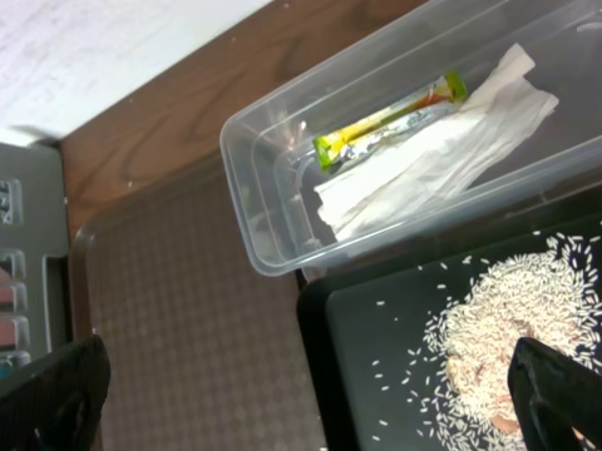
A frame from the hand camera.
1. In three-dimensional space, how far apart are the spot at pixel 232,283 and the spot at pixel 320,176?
roughly 14 cm
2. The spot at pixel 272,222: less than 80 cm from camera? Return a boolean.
true
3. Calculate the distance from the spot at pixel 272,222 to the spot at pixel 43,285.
roughly 34 cm
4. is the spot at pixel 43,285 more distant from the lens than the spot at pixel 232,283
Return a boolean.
true
